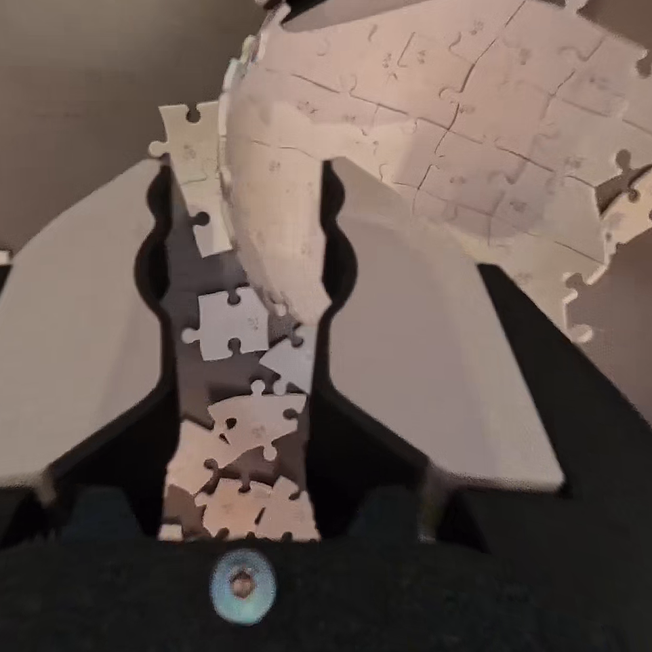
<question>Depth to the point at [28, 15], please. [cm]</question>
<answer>around 16 centimeters</answer>
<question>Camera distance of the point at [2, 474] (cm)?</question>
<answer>around 6 centimeters</answer>
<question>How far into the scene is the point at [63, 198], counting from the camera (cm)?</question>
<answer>around 19 centimeters</answer>
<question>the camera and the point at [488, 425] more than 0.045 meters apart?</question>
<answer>yes</answer>
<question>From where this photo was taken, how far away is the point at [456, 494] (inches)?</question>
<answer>around 3 inches</answer>
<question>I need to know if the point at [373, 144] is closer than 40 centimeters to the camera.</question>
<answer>yes</answer>
